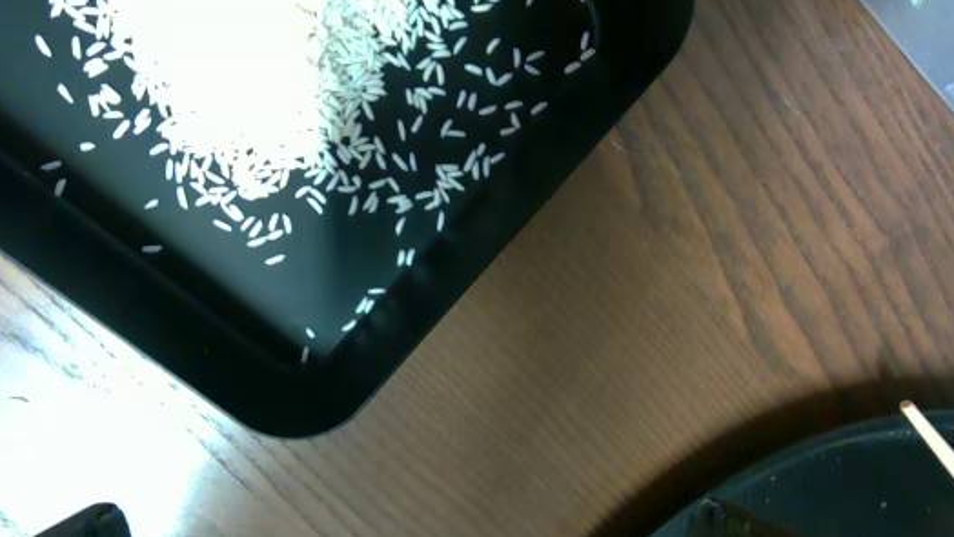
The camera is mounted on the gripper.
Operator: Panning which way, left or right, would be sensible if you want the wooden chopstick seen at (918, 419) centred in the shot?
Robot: right
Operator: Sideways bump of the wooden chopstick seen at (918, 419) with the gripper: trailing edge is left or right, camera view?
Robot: left
